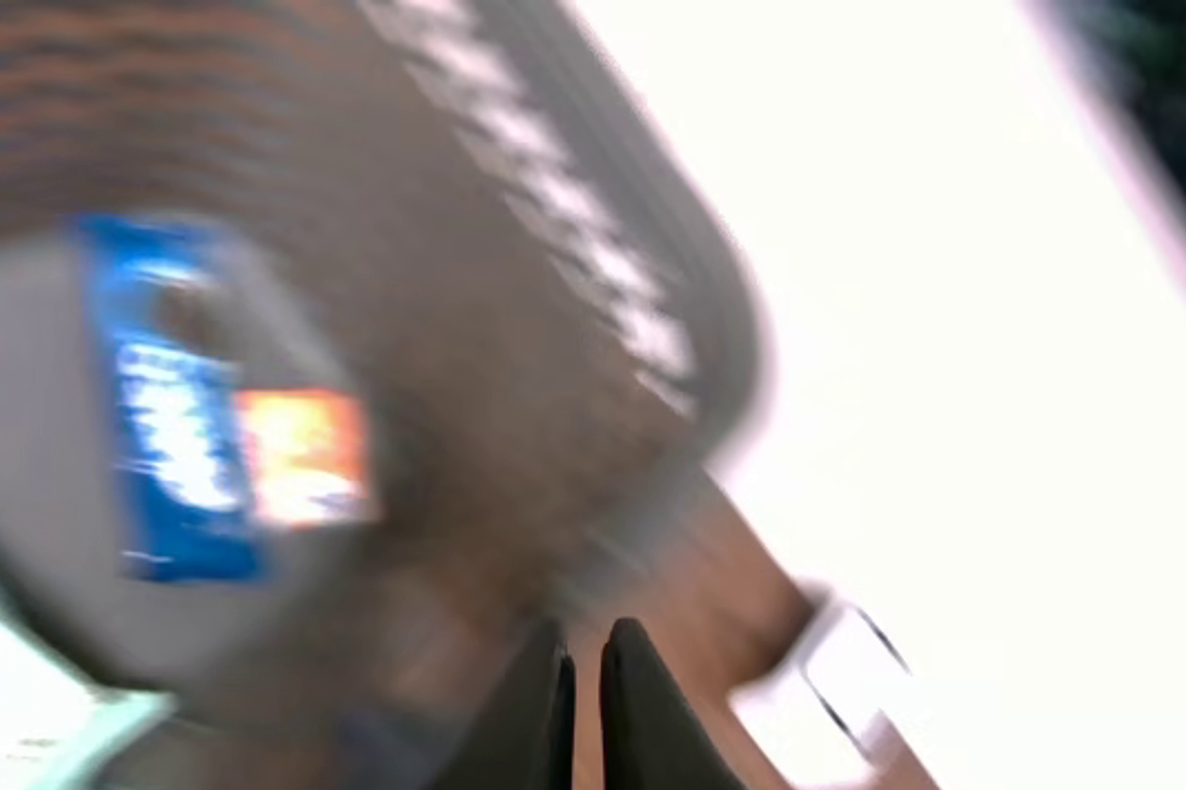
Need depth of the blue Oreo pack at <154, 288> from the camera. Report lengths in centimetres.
Approximately 37 cm.
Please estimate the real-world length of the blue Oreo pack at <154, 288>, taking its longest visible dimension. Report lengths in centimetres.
Approximately 19 cm.
